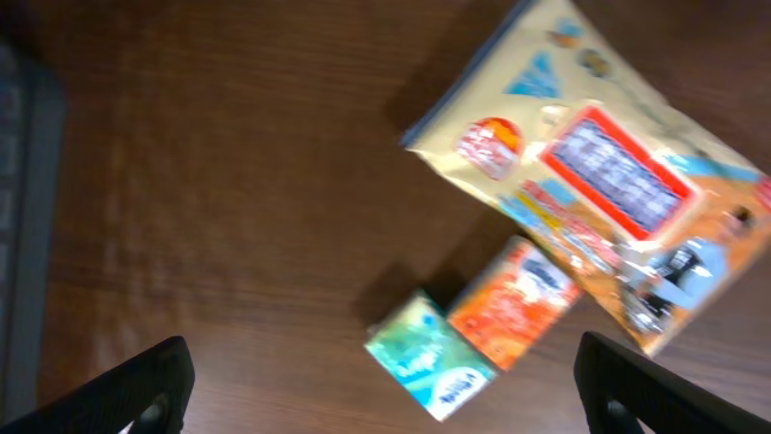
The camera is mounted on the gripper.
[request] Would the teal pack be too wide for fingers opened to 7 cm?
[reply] No.
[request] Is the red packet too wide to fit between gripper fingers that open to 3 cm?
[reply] Yes.
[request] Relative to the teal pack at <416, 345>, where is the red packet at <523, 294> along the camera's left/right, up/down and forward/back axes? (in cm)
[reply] 6.9 cm right, 3.4 cm up, 0.6 cm back.
